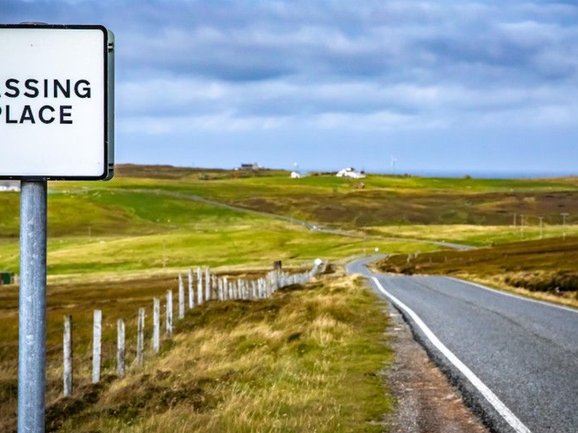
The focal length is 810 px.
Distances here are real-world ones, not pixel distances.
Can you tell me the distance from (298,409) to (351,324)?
10873 mm

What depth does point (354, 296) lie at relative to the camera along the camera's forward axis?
31021 millimetres

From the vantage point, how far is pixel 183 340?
2110 centimetres

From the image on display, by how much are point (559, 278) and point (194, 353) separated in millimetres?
23069

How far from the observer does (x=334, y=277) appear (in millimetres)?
60805

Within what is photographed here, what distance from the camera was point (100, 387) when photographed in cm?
1443

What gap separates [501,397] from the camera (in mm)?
11283

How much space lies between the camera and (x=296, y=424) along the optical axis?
969 cm

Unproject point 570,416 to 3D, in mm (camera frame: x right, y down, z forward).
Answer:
(3506, 2499, 10033)

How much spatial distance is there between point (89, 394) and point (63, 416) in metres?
1.48

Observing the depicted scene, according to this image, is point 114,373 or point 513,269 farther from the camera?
point 513,269

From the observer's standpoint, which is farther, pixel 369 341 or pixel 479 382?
pixel 369 341

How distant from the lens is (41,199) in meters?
3.84

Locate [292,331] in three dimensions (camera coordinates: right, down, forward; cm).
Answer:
(9, 274, 1932)

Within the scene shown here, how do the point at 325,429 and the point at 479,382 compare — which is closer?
the point at 325,429

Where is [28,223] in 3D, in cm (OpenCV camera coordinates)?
(-119, 3, 374)

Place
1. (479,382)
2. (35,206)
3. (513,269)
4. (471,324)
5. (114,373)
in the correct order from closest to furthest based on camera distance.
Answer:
(35,206), (479,382), (114,373), (471,324), (513,269)

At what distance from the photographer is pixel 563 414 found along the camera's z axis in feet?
33.4

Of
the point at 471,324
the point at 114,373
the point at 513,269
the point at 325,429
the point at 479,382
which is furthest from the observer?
the point at 513,269

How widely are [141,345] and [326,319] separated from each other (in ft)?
18.0

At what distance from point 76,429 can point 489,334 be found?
10836 millimetres

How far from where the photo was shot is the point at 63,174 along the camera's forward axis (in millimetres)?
3809

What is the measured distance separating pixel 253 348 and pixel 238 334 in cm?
239
